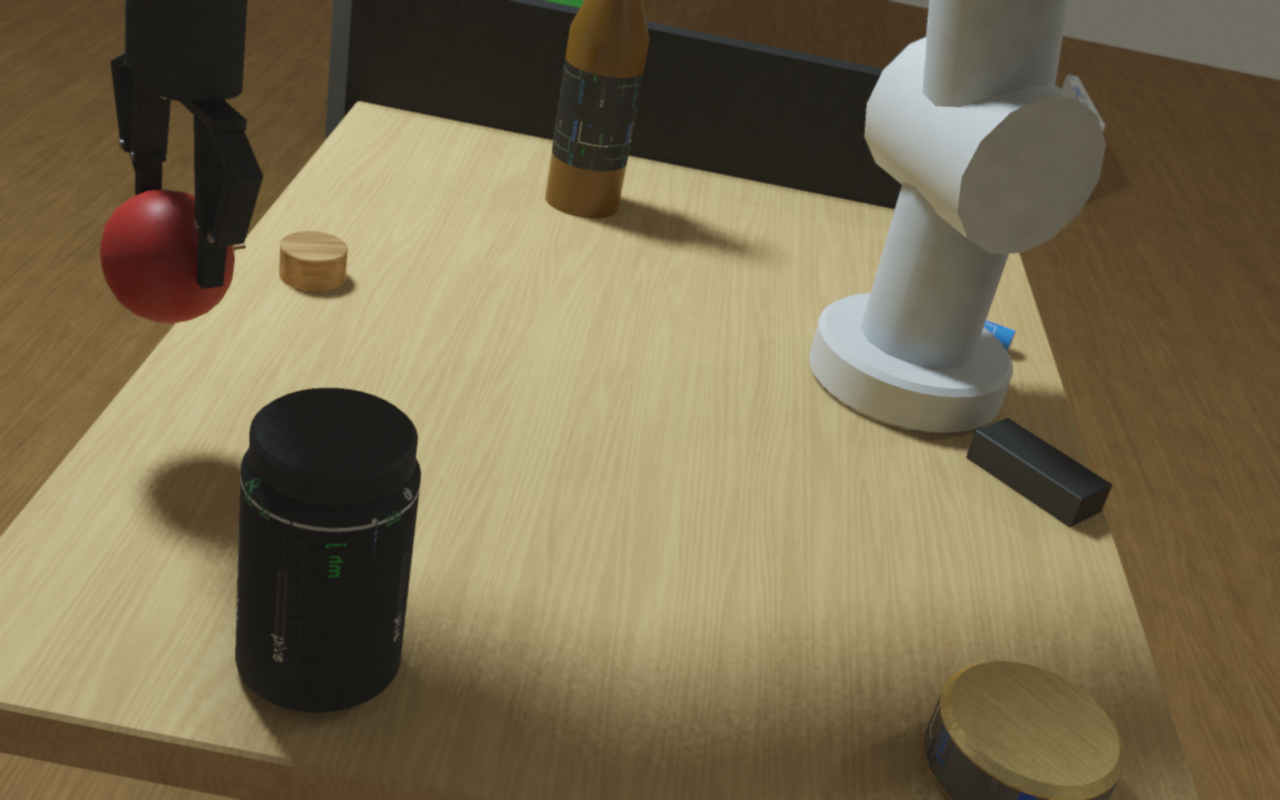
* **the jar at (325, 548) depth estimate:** 55 cm
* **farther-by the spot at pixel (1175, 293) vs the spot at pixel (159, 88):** 256 cm
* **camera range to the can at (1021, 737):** 62 cm
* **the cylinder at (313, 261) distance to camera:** 90 cm
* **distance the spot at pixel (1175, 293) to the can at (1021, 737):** 280 cm
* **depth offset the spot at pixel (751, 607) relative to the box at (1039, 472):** -12 cm
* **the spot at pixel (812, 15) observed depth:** 465 cm
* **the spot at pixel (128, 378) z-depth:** 217 cm
